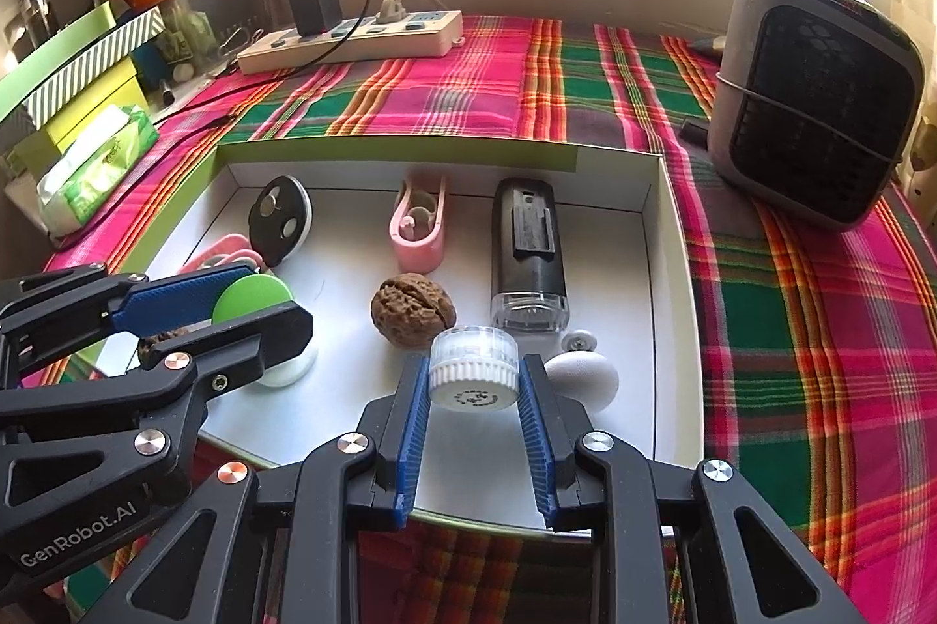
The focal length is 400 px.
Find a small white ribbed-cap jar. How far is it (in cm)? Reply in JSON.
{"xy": [473, 370], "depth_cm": 10.6}
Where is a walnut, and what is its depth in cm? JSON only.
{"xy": [414, 311], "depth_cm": 13.1}
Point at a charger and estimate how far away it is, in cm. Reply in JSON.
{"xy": [314, 4], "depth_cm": 32.3}
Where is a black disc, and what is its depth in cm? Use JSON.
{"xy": [281, 220], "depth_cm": 17.0}
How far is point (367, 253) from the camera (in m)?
0.178
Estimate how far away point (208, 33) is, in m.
0.396
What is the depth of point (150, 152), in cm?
28.4
